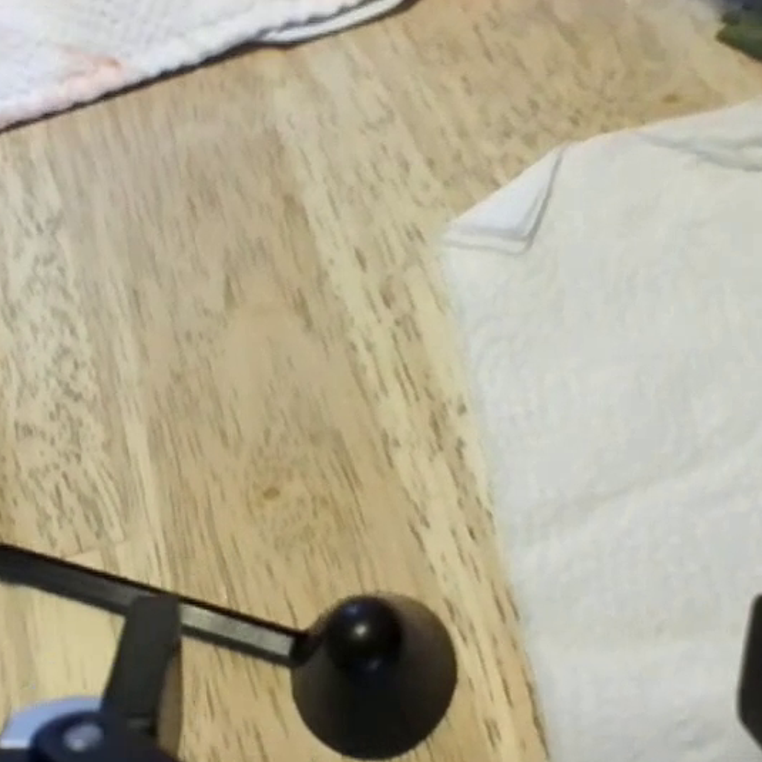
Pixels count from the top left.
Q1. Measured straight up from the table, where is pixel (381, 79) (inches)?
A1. 0.0

